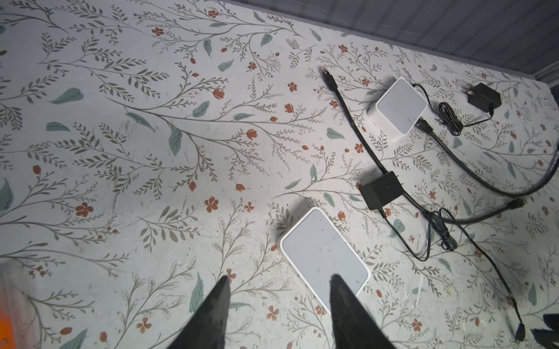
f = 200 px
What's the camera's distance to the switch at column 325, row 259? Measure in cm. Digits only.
23.1
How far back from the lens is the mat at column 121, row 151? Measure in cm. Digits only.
23.2
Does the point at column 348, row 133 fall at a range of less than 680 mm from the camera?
Yes.
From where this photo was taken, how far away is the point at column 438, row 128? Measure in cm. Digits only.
37.2
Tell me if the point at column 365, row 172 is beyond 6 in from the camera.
Yes.
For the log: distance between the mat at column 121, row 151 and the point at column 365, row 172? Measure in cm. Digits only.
33.0
